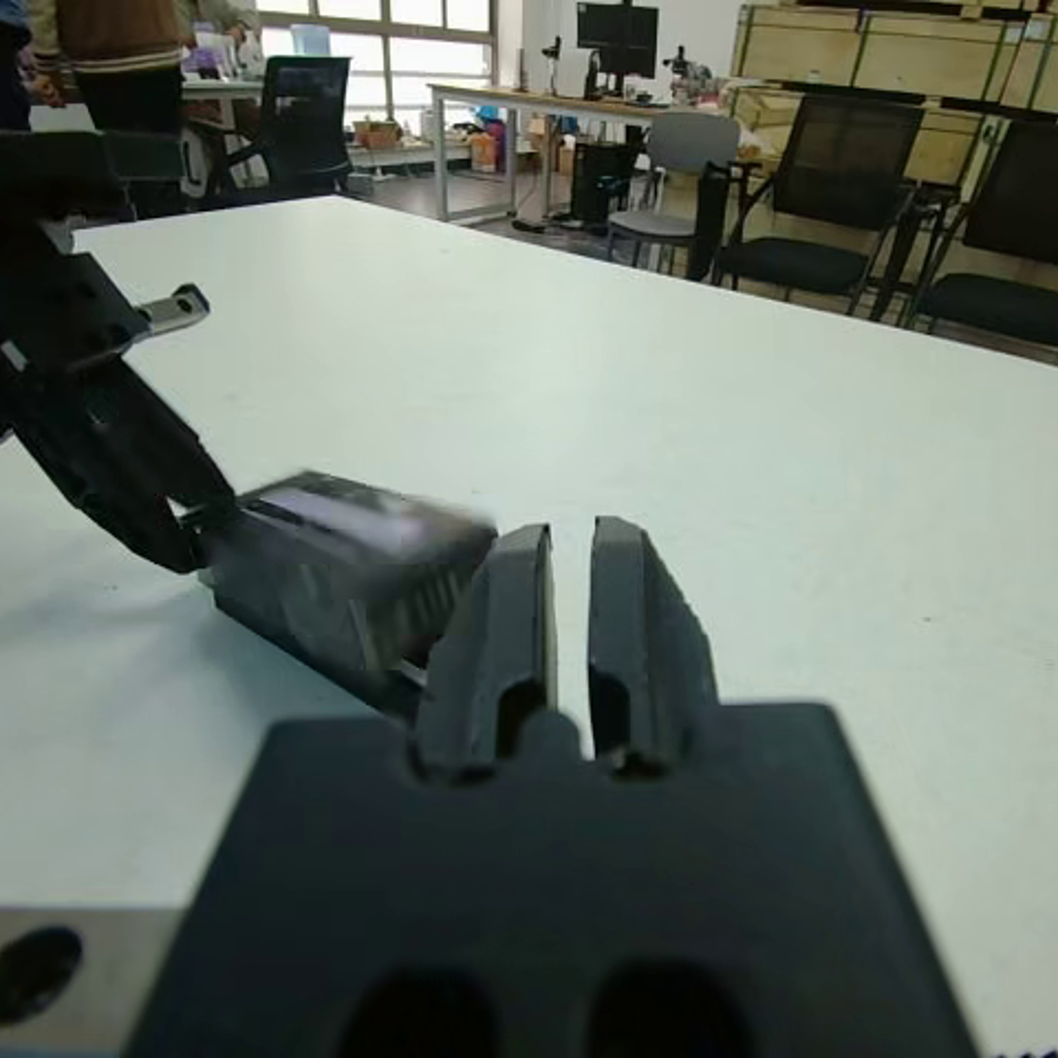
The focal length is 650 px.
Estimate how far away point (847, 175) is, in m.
2.076
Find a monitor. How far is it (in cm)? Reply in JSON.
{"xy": [620, 34], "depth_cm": 309.3}
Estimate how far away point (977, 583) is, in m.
0.292
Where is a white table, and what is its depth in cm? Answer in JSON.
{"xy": [895, 508], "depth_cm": 33.9}
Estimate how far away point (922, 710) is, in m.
0.232
